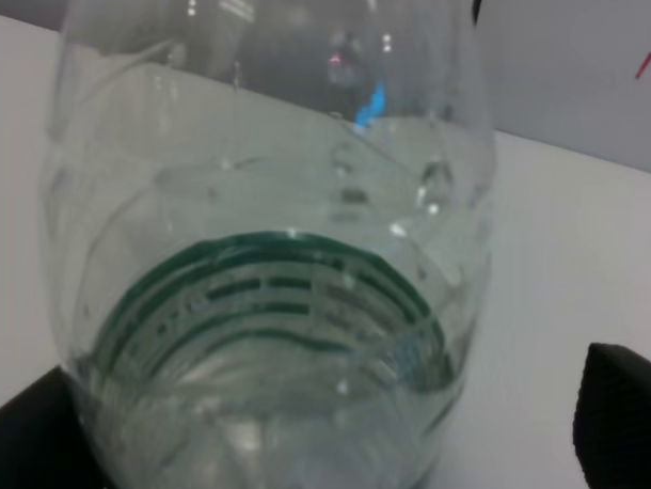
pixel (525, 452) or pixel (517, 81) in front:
pixel (525, 452)
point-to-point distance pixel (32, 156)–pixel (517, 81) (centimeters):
21.8
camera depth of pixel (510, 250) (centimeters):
24.8
